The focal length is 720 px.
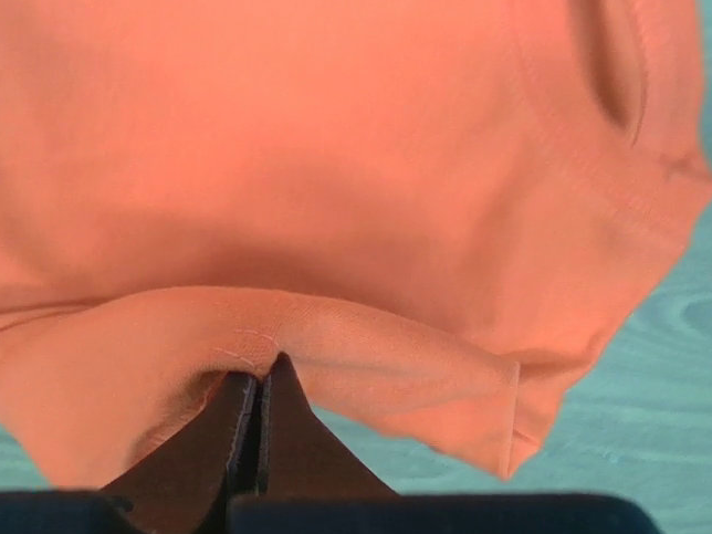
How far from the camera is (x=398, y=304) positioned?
0.26 m

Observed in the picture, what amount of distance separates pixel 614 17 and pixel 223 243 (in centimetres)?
14.3

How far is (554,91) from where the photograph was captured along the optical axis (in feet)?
0.79

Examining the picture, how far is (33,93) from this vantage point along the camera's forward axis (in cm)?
21.6

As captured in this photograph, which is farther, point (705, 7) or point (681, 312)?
point (681, 312)

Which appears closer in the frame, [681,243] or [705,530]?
[681,243]

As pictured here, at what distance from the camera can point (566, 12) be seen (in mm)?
234

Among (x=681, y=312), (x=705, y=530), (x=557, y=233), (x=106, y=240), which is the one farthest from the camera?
(x=705, y=530)

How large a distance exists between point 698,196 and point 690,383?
0.274 ft

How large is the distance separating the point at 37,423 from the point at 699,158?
244 millimetres

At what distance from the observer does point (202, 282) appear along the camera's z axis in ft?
0.81

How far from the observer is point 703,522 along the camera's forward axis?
1.072 ft

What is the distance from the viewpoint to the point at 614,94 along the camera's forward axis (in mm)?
245

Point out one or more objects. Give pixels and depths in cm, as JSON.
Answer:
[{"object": "collar", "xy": [610, 125], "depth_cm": 24.6}]

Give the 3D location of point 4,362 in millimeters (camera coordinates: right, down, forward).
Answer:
(-120, 32, 235)

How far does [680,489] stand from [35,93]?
0.976 ft

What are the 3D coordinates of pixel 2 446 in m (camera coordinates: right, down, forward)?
(-0.131, 0.067, 0.255)

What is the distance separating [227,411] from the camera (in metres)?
0.11
